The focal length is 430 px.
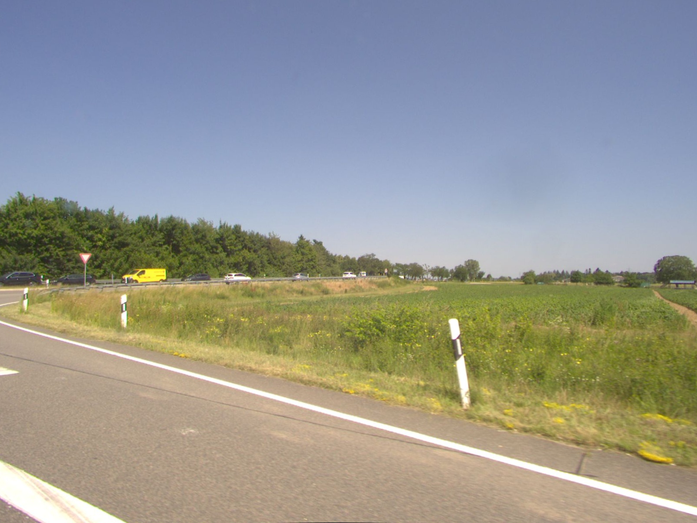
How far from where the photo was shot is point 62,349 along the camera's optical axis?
331 inches

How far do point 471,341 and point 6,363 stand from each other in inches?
321

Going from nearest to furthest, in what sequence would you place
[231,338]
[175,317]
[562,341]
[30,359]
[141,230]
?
[30,359] < [562,341] < [231,338] < [175,317] < [141,230]

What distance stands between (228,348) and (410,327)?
4.29m

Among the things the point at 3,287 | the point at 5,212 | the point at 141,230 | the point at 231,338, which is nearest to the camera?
the point at 231,338

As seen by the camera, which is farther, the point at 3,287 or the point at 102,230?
the point at 102,230

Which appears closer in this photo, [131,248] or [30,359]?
[30,359]

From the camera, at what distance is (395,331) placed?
985 cm

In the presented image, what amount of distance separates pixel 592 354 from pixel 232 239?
233 ft

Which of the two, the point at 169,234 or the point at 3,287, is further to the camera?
the point at 169,234

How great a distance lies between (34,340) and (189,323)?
5.04 meters

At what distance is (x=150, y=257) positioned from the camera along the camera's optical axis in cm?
5950

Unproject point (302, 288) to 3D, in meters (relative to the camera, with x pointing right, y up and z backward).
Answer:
(-7.03, -3.97, -64.58)

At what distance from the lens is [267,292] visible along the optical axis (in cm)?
5487

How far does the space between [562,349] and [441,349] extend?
2393 mm

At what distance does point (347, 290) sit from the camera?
73.3 metres

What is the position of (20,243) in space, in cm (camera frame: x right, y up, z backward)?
(-3874, 199, -4927)

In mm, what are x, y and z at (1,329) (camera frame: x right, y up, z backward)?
(-9795, -1834, -11696)

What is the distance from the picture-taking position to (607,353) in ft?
24.8

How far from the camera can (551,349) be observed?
8604 millimetres

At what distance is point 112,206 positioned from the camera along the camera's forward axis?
2369 inches

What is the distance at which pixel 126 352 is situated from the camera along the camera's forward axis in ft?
27.1

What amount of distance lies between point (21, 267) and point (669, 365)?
57.4m
